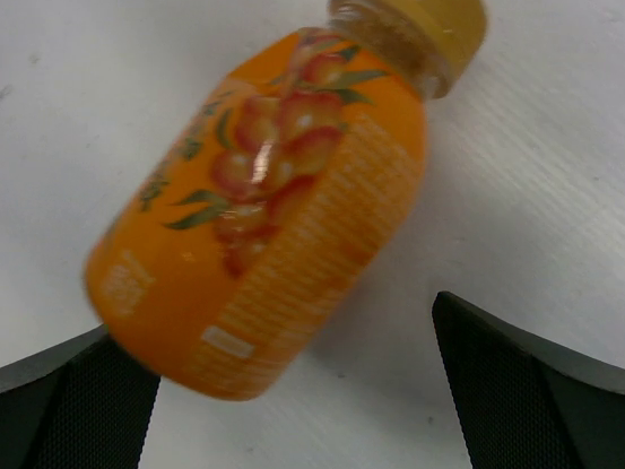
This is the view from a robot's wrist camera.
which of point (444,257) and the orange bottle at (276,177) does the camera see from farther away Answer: Point (444,257)
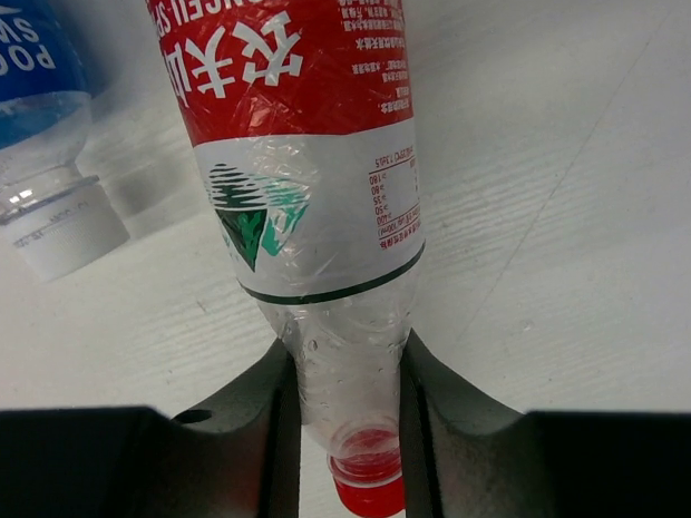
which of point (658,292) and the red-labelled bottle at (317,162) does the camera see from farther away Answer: Point (658,292)
